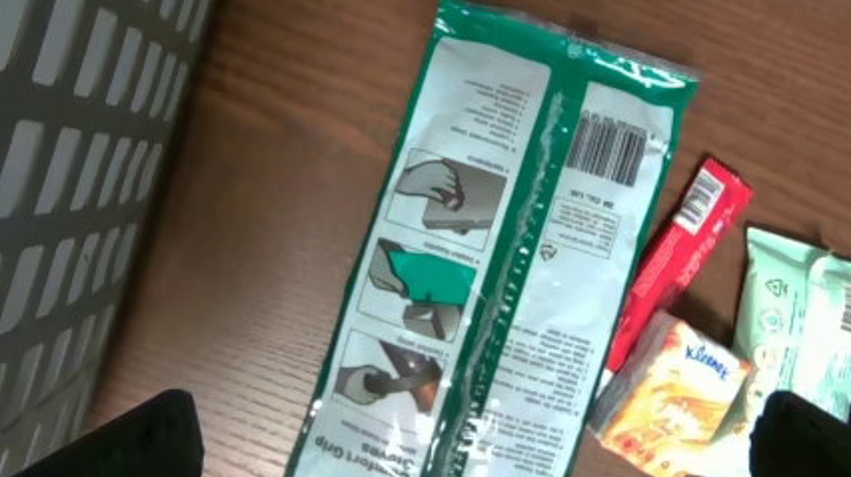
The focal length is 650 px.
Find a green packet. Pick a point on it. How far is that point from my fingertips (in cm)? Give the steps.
Where the fingertips would meet: pixel (468, 425), depth: about 9.5 cm
Green packet: pixel (432, 458), depth: about 31.9 cm
Forward = object depth - fingertip depth = 31.9 - 9.5 = 22.4 cm
Right of the fingertips: about -2.0 cm
Down from the fingertips: about 9.5 cm
Total distance = sqrt(forward^2 + right^2 + down^2) = sqrt(22.4^2 + (-2.0)^2 + 9.5^2) = 24.4 cm
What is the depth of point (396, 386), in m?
0.319
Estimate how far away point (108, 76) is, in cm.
20.4
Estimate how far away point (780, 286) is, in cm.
33.2
